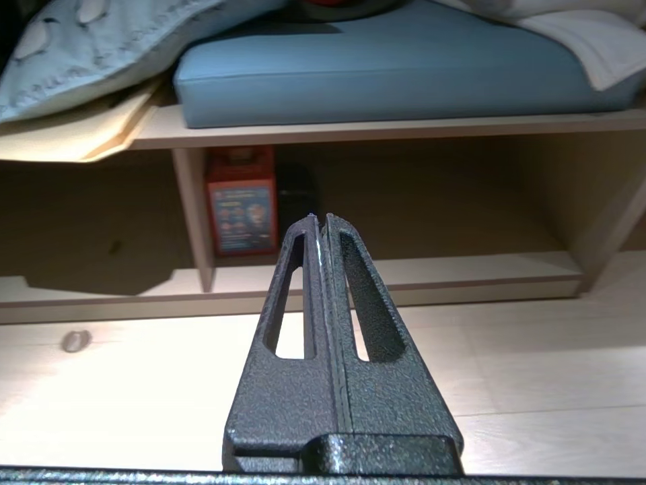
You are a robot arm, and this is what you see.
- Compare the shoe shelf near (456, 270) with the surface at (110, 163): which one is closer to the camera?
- the shoe shelf near (456, 270)
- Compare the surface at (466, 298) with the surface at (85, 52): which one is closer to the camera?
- the surface at (85, 52)
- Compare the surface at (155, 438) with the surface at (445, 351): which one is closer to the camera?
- the surface at (155, 438)
